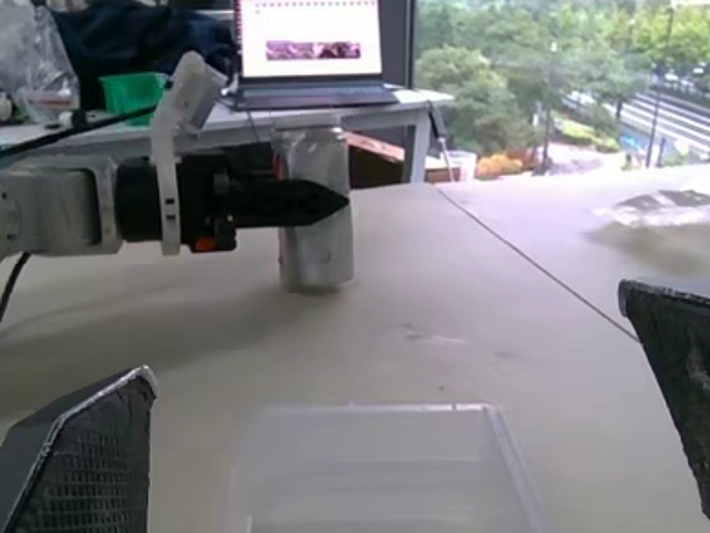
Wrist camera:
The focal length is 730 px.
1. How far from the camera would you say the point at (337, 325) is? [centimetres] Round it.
I'd say 45 centimetres.
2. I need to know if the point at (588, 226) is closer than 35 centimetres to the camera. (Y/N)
N
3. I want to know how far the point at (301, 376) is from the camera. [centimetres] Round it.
Close to 38 centimetres.
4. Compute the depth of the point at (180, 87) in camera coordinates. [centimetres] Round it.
It's 44 centimetres away.
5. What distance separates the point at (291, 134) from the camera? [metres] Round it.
Estimated at 0.46 metres.
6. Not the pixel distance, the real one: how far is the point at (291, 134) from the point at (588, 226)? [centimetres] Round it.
Roughly 29 centimetres in a straight line.
